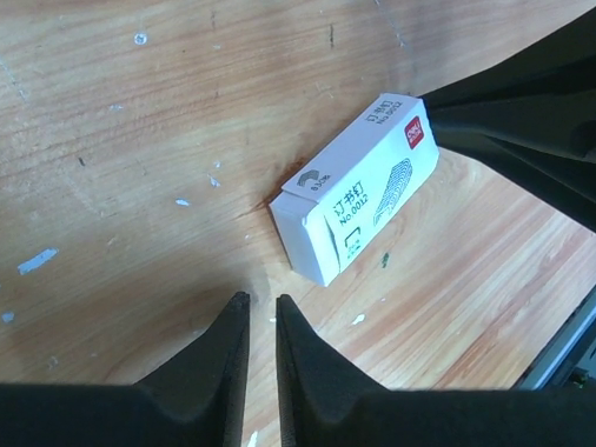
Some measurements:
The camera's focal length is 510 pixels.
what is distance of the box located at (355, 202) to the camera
0.149 metres

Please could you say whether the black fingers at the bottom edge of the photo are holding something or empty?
Empty

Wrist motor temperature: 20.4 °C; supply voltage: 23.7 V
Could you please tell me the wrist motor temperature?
The wrist motor temperature is 20.4 °C.

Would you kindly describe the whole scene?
A small white box with black printing and a red logo rests on a worn wooden surface marked with pale blue and white specks. Black gripper fingers reach in from the bottom edge, and another black gripper-like object touches the far end of the box from the right.

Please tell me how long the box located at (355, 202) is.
0.065 metres

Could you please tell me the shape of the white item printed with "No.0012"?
Rectangular, like a small brick

